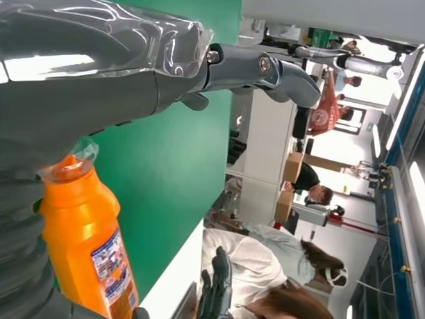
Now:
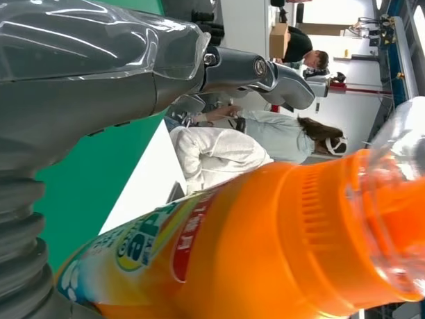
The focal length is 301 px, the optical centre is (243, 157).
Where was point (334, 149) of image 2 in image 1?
[333, 280]
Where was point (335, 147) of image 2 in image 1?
[334, 279]
